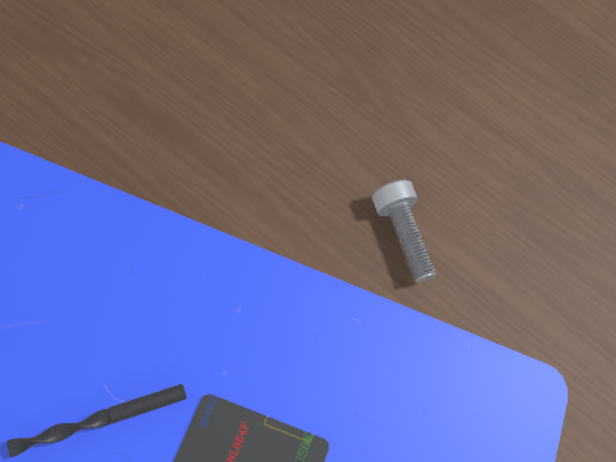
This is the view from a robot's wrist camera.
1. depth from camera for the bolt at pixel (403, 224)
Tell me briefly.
It's 0.278 metres away.
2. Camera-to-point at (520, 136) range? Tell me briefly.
Looks like 0.321 metres.
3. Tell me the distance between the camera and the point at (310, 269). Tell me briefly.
Looks like 0.277 metres.
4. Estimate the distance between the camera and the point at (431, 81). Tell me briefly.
It's 0.325 metres away.
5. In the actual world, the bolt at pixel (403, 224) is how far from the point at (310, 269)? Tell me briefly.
Somewhere around 0.045 metres.
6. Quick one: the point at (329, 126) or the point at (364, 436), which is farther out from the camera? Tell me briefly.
The point at (329, 126) is the farther one.
